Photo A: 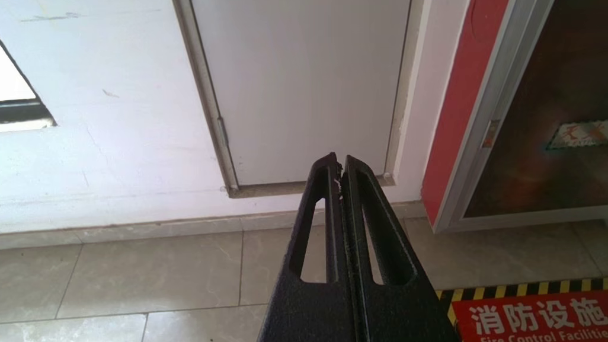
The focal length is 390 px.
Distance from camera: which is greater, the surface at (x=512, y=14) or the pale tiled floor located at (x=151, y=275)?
pale tiled floor located at (x=151, y=275)
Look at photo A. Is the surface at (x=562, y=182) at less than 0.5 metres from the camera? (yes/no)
no
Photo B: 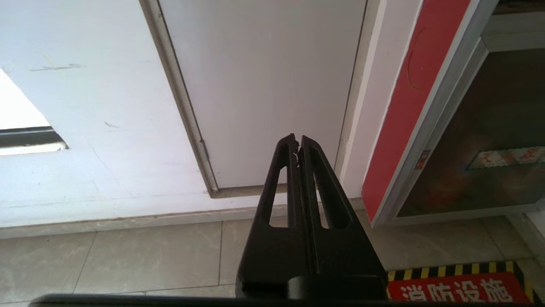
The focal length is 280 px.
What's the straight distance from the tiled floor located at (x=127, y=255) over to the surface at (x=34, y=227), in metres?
0.497
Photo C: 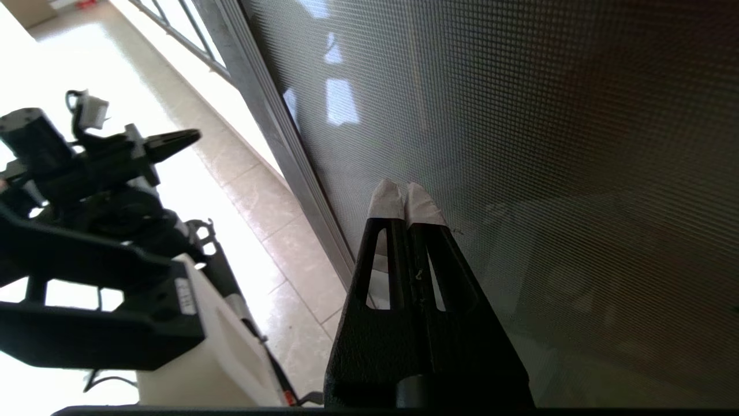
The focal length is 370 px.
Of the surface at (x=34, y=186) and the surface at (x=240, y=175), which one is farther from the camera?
surface at (x=240, y=175)
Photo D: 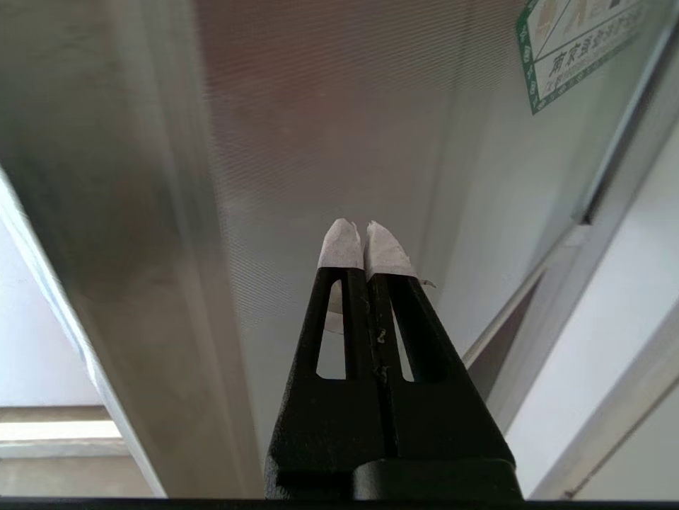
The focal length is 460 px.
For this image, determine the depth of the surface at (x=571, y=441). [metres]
0.754
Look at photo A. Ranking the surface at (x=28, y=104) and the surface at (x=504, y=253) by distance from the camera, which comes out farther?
surface at (x=504, y=253)
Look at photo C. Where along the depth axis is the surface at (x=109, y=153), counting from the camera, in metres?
0.511
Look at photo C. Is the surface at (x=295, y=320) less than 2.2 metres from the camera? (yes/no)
yes
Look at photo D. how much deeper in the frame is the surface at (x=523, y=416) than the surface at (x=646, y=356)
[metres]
0.329
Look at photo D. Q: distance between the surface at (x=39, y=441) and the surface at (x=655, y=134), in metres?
1.587
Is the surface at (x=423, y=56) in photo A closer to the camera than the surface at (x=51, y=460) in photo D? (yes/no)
yes
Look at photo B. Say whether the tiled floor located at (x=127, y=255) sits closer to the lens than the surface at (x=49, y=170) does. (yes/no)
no
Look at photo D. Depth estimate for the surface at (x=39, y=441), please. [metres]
1.277
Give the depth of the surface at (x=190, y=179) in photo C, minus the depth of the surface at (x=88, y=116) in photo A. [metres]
1.456
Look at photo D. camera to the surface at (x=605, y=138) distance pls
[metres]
0.536
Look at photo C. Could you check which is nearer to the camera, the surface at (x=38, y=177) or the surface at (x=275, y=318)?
surface at (x=38, y=177)
